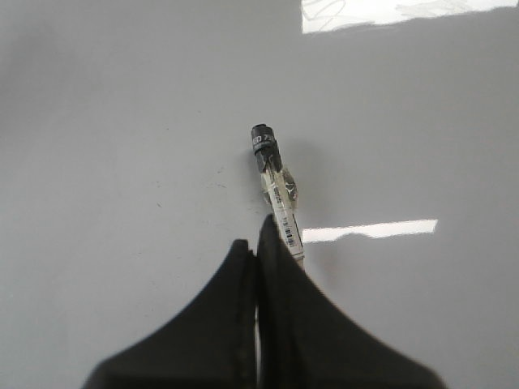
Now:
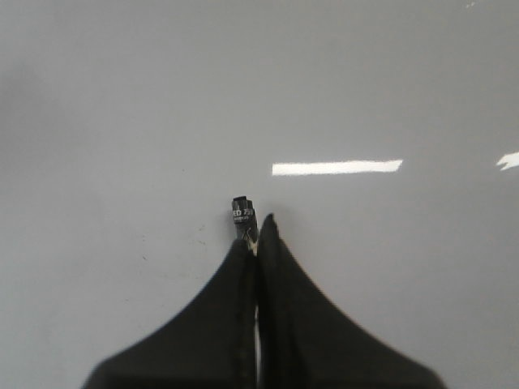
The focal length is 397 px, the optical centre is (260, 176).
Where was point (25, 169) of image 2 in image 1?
[36, 121]
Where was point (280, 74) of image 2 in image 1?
[295, 11]
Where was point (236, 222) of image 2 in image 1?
[256, 150]
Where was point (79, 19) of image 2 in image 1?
out of view
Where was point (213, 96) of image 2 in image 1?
[227, 37]
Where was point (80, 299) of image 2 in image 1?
[88, 255]
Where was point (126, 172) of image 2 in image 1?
[138, 117]
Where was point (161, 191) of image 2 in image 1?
[176, 134]
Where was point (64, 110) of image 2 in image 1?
[78, 62]
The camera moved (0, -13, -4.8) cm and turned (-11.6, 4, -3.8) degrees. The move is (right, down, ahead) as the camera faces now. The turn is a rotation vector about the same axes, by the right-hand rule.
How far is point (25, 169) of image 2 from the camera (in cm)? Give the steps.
Match in image 1: (36, 121)
Lens distortion: small
Corrected for the turn = (36, 121) rotated by (11.6, -4, 3.8) degrees = (-9, 13)
Shift in y = 13 - 169 = -156 px
Pixels from centre = 13 - 176 = -163 px
Depth = (focal length × move down - pixels from centre × move ahead) / shift = (397 × (-13) - (-163) × (-4.8)) / (-156) = (-5161 - 782.4) / (-156) = -5943.4 / (-156) = 38.1 cm
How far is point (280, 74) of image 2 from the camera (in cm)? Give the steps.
Match in image 1: (295, 11)
Lens distortion: small
Corrected for the turn = (295, 11) rotated by (11.6, -4, 3.8) degrees = (284, -90)
Shift in y = -90 - 74 = -164 px
Pixels from centre = -90 - 176 = -266 px
Depth = (focal length × move down - pixels from centre × move ahead) / shift = (397 × (-13) - (-266) × (-4.8)) / (-164) = (-5161 - 1276.8) / (-164) = -6437.8 / (-164) = 39.3 cm
